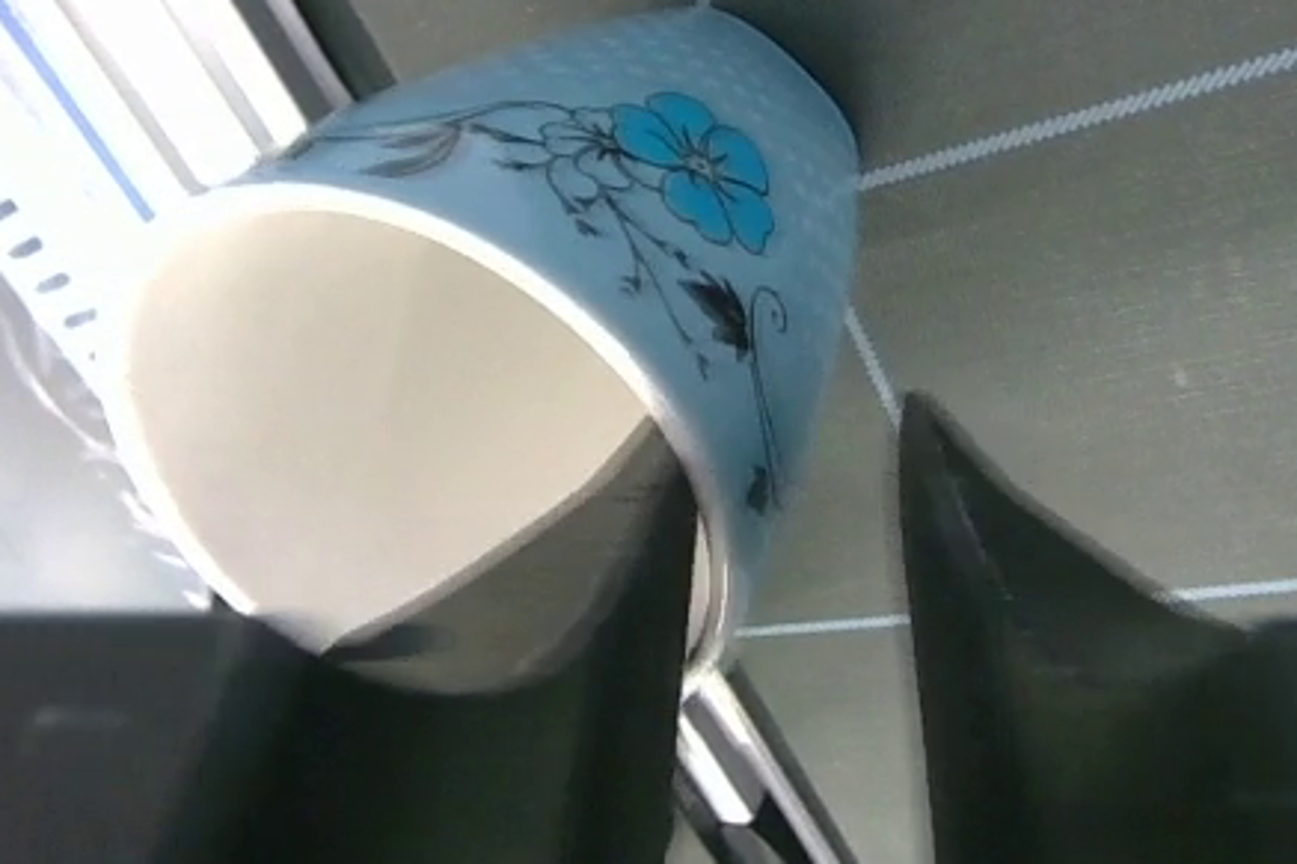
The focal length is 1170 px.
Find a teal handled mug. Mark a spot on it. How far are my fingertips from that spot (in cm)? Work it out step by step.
Where the fingertips would meet: at (795, 428), depth ≈ 14.9 cm
Teal handled mug: at (553, 250), depth ≈ 11.4 cm
Ahead = object depth − fingertip depth = 11.4 − 14.9 = -3.5 cm
Right of the fingertips ≈ -2.3 cm
Down from the fingertips ≈ -2.2 cm
Distance = √(ahead² + right² + down²) = √((-3.5)² + (-2.3)² + (-2.2)²) = 4.7 cm
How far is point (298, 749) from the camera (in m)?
0.037
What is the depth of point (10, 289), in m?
0.315
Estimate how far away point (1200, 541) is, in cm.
22.9
